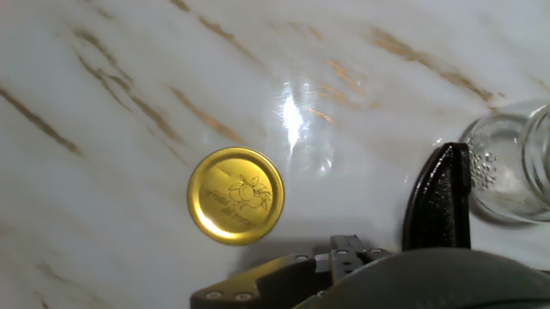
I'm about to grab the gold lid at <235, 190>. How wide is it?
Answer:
70 millimeters
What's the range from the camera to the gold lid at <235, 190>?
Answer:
283 millimeters
